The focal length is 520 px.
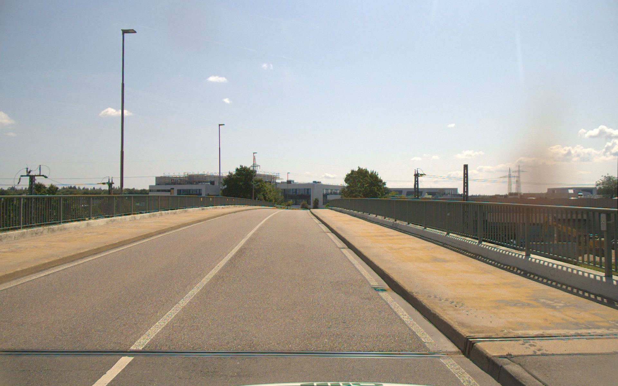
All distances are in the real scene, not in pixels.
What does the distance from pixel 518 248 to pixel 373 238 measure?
579 centimetres

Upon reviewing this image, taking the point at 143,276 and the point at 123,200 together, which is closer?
the point at 143,276

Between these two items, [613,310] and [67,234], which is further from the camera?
[67,234]

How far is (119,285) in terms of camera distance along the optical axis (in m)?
8.50

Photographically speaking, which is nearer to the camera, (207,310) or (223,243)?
(207,310)

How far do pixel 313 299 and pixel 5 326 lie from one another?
12.6 ft

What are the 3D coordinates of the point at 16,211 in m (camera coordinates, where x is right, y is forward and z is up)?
(-8.06, 14.08, -0.57)

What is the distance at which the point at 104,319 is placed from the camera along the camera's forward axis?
6216 mm

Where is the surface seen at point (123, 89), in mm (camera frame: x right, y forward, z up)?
(-8786, 23948, 4394)

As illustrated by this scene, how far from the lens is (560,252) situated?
8563 mm

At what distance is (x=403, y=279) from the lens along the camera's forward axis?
8.55m

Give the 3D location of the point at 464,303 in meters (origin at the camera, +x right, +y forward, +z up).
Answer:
(1.91, 6.61, -1.38)

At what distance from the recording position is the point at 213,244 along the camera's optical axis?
15.0 m

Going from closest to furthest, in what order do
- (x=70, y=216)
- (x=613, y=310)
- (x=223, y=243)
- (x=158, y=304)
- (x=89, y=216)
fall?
1. (x=613, y=310)
2. (x=158, y=304)
3. (x=223, y=243)
4. (x=70, y=216)
5. (x=89, y=216)

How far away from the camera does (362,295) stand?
7879 millimetres

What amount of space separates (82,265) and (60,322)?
486 centimetres

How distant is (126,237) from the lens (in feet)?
49.4

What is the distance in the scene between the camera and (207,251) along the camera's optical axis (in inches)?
522

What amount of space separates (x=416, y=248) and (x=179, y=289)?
6927 millimetres

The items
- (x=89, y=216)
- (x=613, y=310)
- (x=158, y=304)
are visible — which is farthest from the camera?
(x=89, y=216)

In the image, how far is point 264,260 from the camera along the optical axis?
11679 mm

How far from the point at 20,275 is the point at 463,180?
165 feet

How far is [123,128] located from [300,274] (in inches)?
668
